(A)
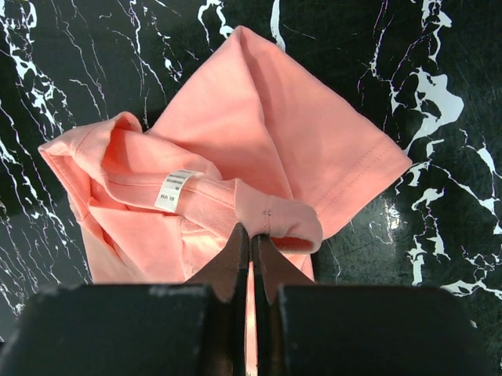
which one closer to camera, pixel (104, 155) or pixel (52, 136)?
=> pixel (104, 155)
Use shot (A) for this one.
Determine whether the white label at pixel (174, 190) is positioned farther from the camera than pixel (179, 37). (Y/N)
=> N
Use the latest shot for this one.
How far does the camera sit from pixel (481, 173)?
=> 193 mm
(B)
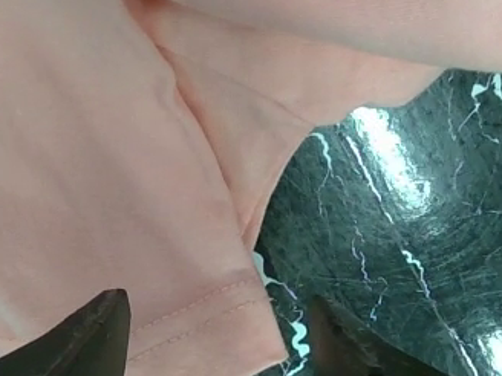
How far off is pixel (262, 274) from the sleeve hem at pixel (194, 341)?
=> 30 mm
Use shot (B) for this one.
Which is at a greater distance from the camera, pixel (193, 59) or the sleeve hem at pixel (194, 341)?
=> the sleeve hem at pixel (194, 341)
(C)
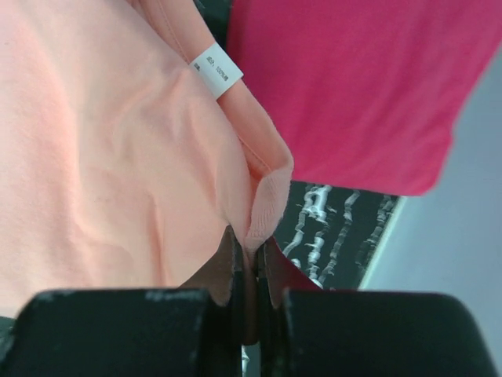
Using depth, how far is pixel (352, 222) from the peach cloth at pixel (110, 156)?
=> 233 mm
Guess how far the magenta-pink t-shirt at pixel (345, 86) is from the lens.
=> 223 mm
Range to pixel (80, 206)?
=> 178 mm
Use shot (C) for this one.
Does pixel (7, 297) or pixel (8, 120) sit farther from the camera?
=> pixel (7, 297)
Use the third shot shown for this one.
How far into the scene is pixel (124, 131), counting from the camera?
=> 158 mm
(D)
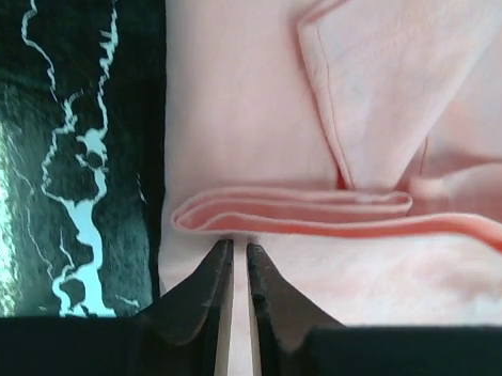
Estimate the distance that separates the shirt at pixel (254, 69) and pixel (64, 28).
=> 68 mm
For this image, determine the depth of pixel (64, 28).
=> 144 mm
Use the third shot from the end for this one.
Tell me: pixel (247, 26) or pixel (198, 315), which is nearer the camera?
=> pixel (247, 26)
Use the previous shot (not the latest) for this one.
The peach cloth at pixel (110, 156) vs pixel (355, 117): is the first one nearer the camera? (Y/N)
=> Y
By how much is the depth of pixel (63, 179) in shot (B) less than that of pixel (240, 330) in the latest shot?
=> 28 mm
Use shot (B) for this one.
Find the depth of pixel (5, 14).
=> 136 mm
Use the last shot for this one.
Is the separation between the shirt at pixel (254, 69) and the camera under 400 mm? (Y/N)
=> Y
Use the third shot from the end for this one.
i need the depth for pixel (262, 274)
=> 182 mm
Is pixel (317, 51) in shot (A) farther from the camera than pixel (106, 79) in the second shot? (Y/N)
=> Y
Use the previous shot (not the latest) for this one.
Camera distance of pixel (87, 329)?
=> 31 mm
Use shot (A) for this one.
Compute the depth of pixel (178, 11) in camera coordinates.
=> 226 mm
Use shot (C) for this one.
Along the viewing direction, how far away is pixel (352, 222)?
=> 309 mm
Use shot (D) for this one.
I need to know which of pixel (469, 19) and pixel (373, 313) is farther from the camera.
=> pixel (373, 313)
